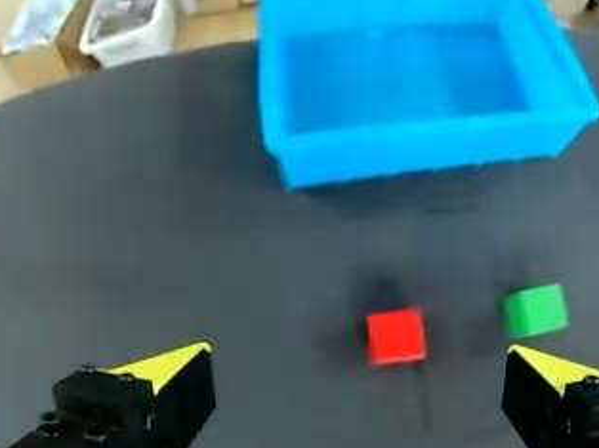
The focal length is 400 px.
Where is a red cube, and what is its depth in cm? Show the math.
Location: (393, 332)
Opposite edges: (368, 340), (423, 334)
Span in pixels = sqrt((423 - 368)^2 + (340 - 334)^2) = 55 px
Physical span ≈ 3.3 cm
Distance = focal length * physical span / span in pixels = 400 * 3.3 / 55 = 24.0 cm
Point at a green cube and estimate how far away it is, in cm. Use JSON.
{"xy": [535, 309], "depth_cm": 23.4}
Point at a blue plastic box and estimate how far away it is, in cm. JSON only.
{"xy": [399, 69], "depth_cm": 33.3}
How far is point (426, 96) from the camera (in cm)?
32.4
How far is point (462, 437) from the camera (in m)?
0.230
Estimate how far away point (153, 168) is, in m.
0.298
